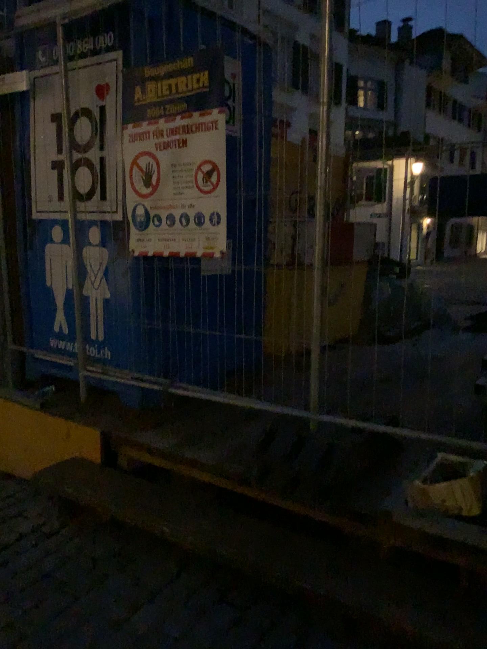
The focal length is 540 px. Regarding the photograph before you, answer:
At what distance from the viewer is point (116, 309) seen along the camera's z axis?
2.91 m

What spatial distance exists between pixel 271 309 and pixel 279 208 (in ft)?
1.36

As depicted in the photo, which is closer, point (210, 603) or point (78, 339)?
point (210, 603)

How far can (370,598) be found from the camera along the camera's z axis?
1770 millimetres

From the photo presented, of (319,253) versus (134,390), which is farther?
(134,390)

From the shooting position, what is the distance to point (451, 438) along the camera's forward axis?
2211 mm

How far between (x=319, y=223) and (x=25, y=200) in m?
2.14

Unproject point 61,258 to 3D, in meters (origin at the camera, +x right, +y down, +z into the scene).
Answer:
(-1.06, -0.34, 3.16)

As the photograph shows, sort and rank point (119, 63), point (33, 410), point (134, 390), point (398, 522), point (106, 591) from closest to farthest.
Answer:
point (398, 522) → point (106, 591) → point (119, 63) → point (134, 390) → point (33, 410)

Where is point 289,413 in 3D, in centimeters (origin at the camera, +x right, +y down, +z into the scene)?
(19, 39, 221)

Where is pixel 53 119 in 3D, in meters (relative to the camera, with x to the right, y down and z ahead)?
(-1.07, -1.12, 3.05)

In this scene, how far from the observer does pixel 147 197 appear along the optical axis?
255 cm

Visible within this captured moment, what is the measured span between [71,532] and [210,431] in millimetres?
828

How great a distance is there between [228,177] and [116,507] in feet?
6.54

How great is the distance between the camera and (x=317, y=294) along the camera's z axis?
2.10m

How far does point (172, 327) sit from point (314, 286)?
2.94ft

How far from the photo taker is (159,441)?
268 centimetres

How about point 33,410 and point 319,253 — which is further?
point 33,410

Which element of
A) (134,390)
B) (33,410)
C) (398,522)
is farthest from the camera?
(33,410)

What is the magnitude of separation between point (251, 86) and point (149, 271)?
1325 mm

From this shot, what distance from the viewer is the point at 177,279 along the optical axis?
2723 millimetres

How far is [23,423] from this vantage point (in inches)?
130

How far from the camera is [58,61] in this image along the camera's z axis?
2.97m
